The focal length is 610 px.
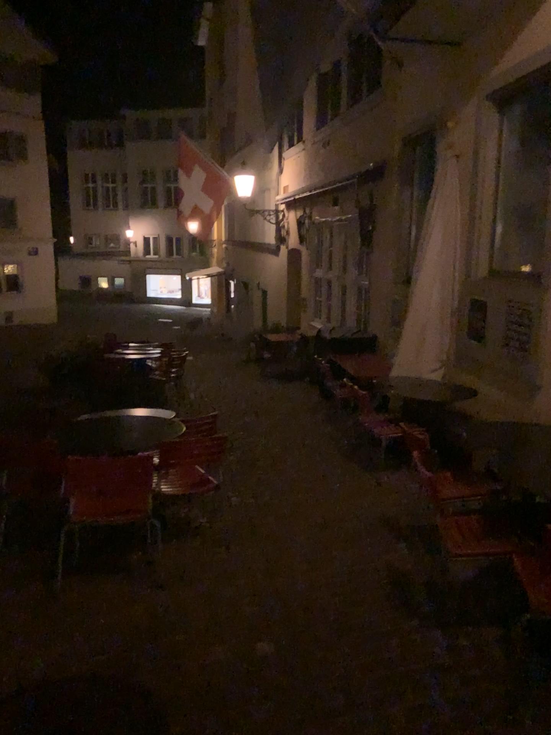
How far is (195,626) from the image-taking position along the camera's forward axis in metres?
2.91

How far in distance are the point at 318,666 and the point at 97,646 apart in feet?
3.24

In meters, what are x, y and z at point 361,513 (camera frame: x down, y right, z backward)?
(1.10, 0.62, -4.35)

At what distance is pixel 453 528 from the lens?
9.66ft

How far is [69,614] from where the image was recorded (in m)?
2.99

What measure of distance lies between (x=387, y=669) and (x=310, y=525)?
164 cm

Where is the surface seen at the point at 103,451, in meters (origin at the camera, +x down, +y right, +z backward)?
(0.52, -0.97, -3.47)

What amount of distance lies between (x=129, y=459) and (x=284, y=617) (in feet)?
3.70

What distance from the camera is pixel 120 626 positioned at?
2902 mm

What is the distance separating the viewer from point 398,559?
3592mm

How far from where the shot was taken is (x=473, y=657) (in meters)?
2.61

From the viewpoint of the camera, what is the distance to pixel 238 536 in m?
4.01

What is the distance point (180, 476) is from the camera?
364cm

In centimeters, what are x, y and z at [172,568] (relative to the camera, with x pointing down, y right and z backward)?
(121, -59, -353)

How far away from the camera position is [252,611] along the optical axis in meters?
3.06
